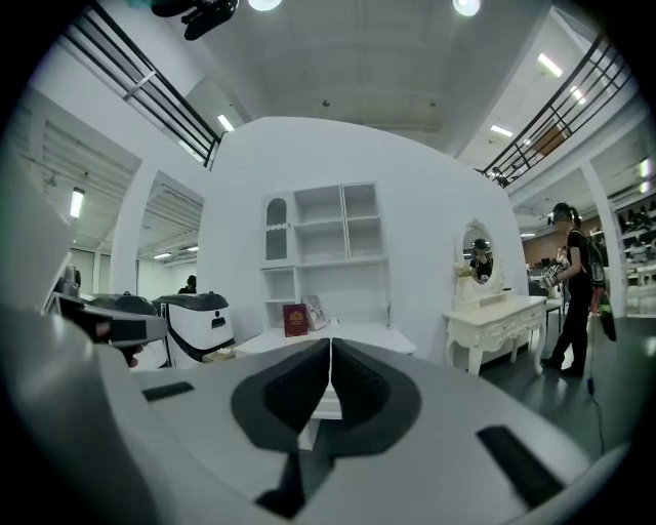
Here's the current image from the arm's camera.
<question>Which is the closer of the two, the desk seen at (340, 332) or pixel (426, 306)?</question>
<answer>The desk seen at (340, 332).</answer>
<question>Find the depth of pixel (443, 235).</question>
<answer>4.2 feet.</answer>
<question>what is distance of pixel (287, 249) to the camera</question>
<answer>3.8 feet.</answer>
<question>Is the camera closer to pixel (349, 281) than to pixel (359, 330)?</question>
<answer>Nope.</answer>
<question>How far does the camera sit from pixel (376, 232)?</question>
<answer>4.4 feet.</answer>
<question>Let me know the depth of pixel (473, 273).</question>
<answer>3.6 feet.</answer>
